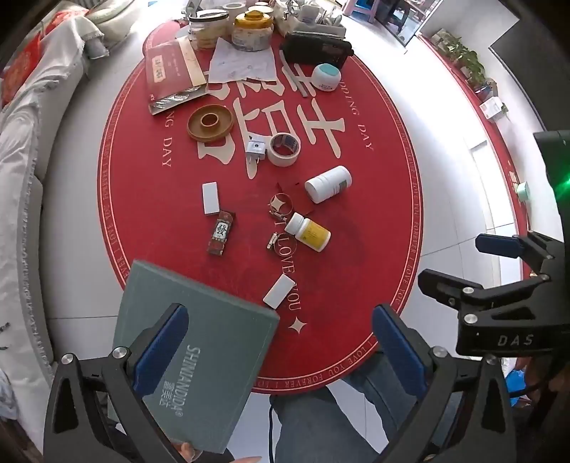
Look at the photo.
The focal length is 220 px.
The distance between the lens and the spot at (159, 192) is 31.8 centimeters.
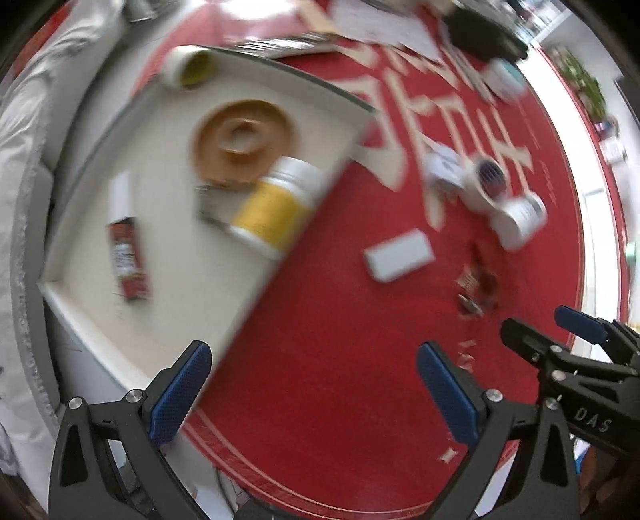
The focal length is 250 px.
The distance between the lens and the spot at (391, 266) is 17.5 centimeters.
